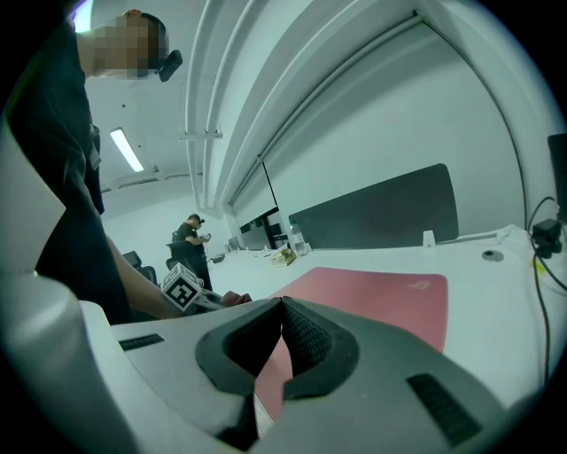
> what depth is the spot at (335,269) at
(A) 70.7 cm (B) 30.7 cm (C) 46.6 cm (D) 20.3 cm
C
> The spot at (210,229) from the spot at (325,113), distance?
(A) 520.0 cm (B) 336.2 cm
B
> Is the spot at (378,200) further away from the camera than the spot at (210,229)?
(A) Yes (B) No
B
> Looking at this photo, what's the depth of the spot at (248,265)?
(A) 175.3 cm (B) 97.1 cm (C) 53.8 cm
B
> Is it more than 25 cm from the camera to the spot at (390,184)?
(A) No (B) Yes
B
> Is the spot at (229,236) less than 600 cm away from where the picture was taken?
(A) Yes (B) No
A
> Camera-to-spot at (325,113) range?
(A) 126.3 cm (B) 21.4 cm (C) 38.6 cm (D) 69.8 cm
D
